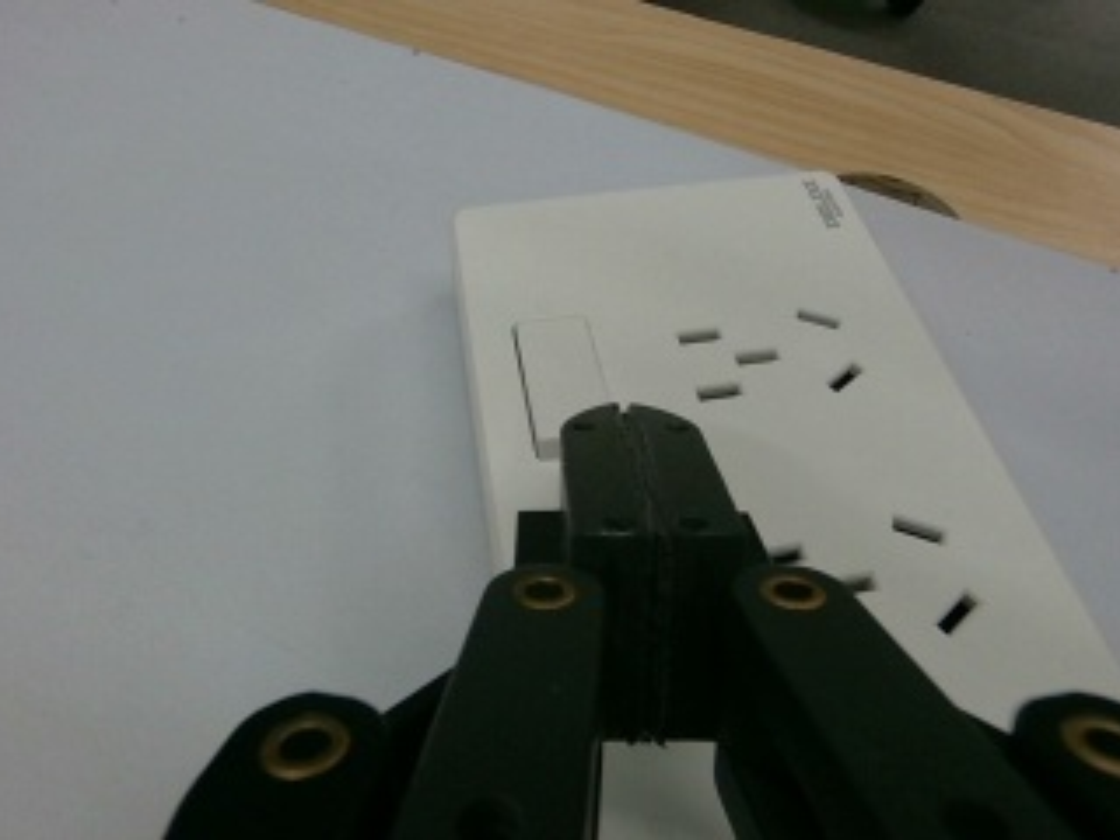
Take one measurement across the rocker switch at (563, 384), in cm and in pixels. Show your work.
Real size ≈ 1.5 cm
Edges: (523, 392), (605, 376)
Size in the image = √((605 - 523)² + (392 - 376)²) = 84 px
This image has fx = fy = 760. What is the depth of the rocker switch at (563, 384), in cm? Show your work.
Depth = focal length · real size / size in the image = 760 · 1.5 / 84 = 13.6 cm
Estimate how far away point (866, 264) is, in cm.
14.9
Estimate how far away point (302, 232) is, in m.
0.189
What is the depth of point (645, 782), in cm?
8.7
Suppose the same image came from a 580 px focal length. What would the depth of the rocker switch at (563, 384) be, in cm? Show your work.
Depth = focal length · real size / size in the image = 580 · 1.5 / 84 = 10.4 cm
